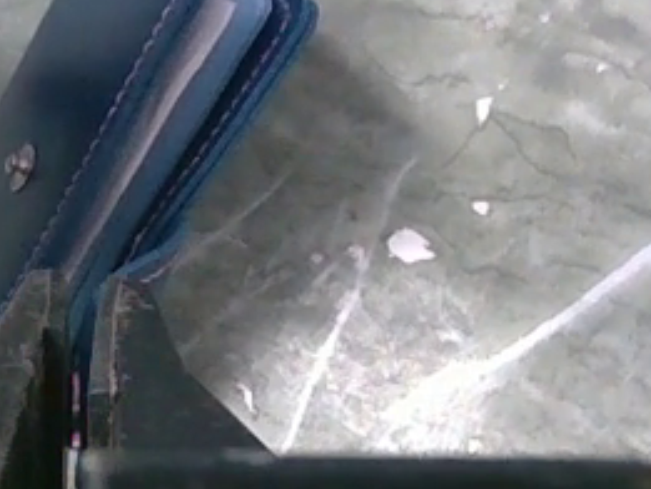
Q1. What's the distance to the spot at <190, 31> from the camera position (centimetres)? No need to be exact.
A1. I'd say 16 centimeters.

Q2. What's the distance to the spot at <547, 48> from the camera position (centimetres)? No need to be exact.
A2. I'd say 20 centimeters.

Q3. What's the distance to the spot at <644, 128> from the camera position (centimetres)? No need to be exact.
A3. I'd say 19 centimeters.

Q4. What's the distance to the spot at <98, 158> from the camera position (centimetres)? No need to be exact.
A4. I'd say 17 centimeters.

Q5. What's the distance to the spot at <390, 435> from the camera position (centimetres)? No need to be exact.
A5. I'd say 21 centimeters.

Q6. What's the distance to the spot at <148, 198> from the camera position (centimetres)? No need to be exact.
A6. I'd say 17 centimeters.

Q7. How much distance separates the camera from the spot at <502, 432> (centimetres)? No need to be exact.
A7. About 21 centimeters from the camera.

